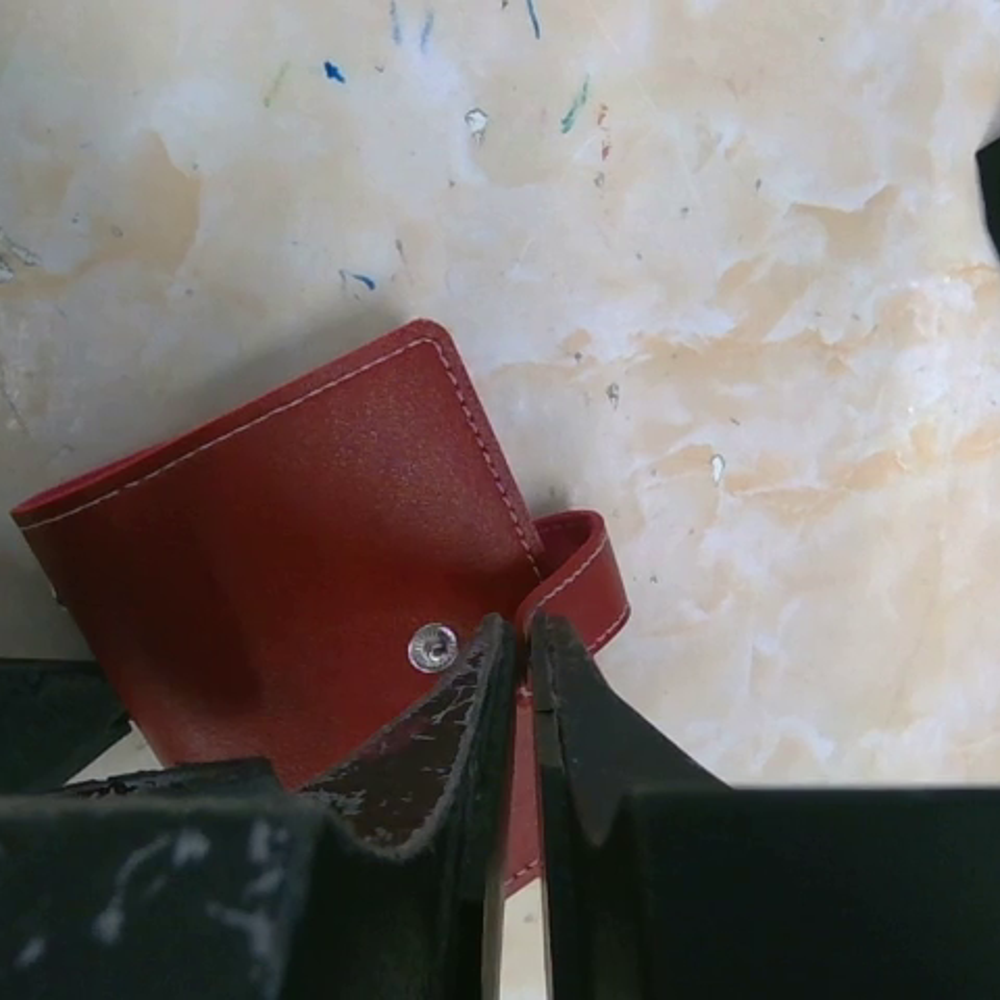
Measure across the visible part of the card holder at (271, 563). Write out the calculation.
Actual size ≈ 7.2 cm
Opposite edges: (102, 670), (513, 481)
Size in pixels = sqrt((513 - 102)^2 + (670 - 481)^2) = 452 px
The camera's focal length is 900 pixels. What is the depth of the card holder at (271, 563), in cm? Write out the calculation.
Depth = focal length * actual size / size in pixels = 900 * 7.2 / 452 = 14.3 cm
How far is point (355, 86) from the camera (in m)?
0.153
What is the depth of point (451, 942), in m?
0.066
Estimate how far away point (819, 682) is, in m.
0.219
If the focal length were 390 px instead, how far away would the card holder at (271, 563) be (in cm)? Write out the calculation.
Depth = focal length * actual size / size in pixels = 390 * 7.2 / 452 = 6.2 cm
